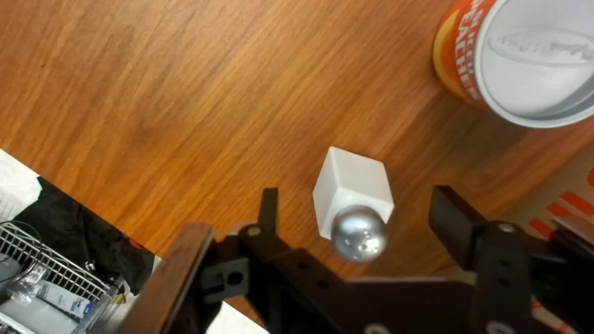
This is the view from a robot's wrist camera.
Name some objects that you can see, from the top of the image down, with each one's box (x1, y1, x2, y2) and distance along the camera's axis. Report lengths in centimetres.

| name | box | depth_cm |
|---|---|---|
| orange peach can | [433, 0, 497, 109] | 15.5 |
| brown cardboard box | [439, 143, 594, 334] | 21.1 |
| white salt shaker | [313, 147, 394, 262] | 15.7 |
| black fabric bag | [14, 178, 154, 295] | 109.0 |
| metal wire basket | [0, 223, 121, 333] | 103.4 |

